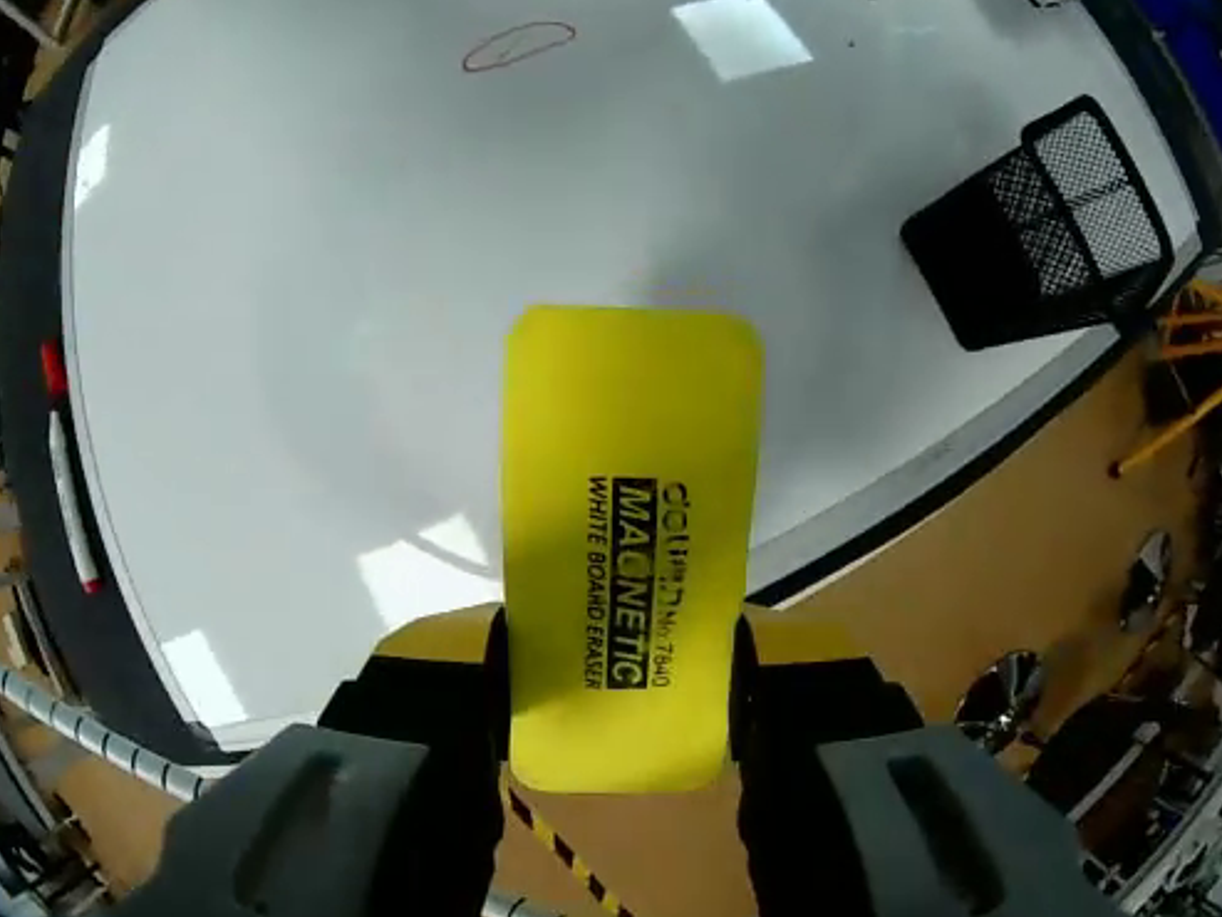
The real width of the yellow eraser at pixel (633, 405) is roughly 4 cm.
